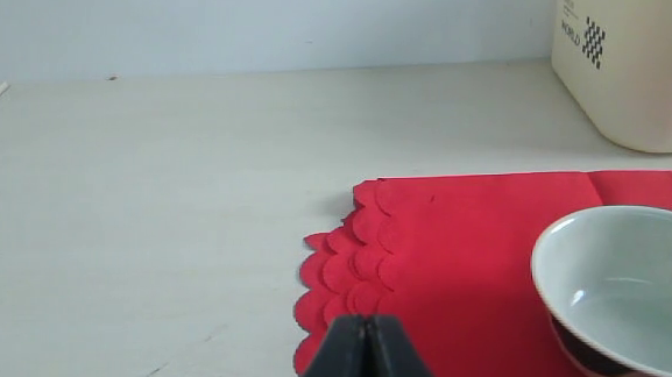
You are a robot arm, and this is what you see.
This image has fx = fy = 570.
> Please find the distance between the bowl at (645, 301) and the gripper's fingertips. [centimeters]
26.1
